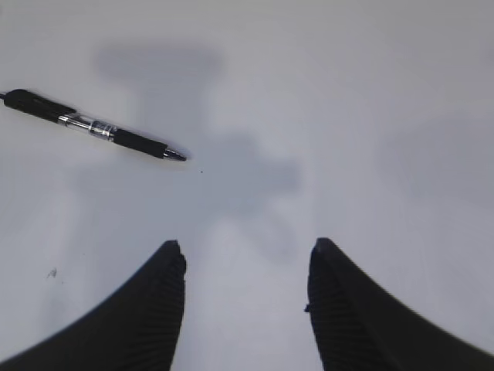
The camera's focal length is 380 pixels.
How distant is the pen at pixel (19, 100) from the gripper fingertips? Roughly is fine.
Approximately 10 inches.
